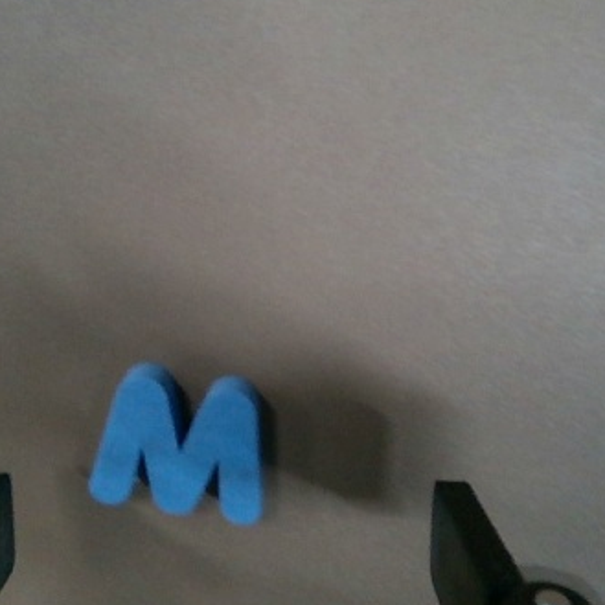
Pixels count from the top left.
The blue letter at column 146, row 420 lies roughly 3 centimetres from the fingertips.
